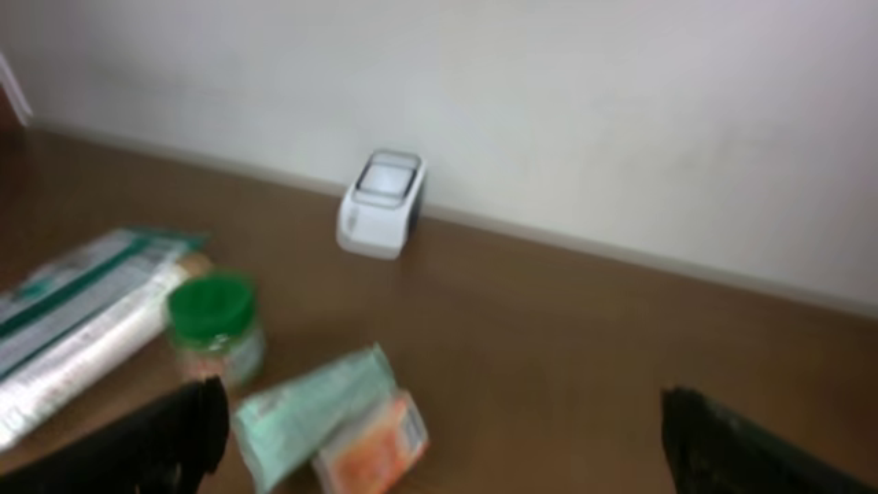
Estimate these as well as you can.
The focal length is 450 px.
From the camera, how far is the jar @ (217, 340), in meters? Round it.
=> Somewhere near 0.35 m.
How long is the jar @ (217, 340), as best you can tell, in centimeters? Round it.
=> I'd say 10 cm.
